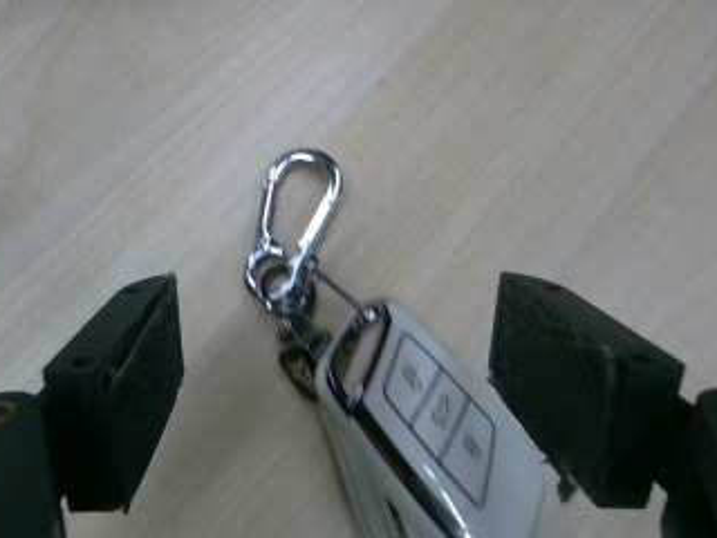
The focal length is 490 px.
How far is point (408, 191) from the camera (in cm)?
15.3
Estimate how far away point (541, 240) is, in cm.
15.4
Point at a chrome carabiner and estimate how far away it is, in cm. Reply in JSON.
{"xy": [274, 274], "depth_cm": 14.3}
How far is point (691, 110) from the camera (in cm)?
16.7
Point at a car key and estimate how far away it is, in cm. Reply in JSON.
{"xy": [433, 449], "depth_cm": 11.2}
